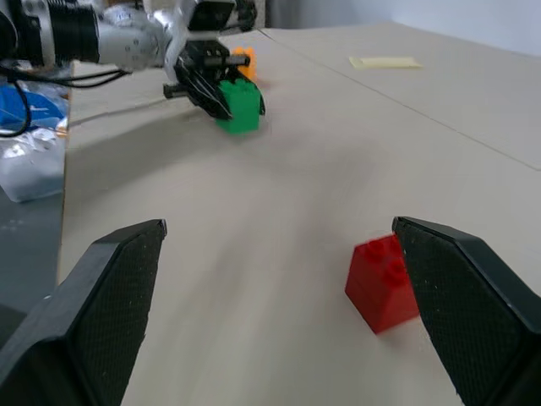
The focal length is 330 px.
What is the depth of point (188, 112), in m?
0.403
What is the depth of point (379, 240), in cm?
17.2
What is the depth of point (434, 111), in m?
0.410
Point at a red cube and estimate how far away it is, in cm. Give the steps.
Position in the image: (378, 287)
Endpoints: (365, 243), (390, 327)
Span in pixels = sqrt((390 - 365)^2 + (327 - 243)^2) = 88 px
Actual span: about 4.6 cm
Distance = focal length * actual span / span in pixels = 330 * 4.6 / 88 = 17.2 cm
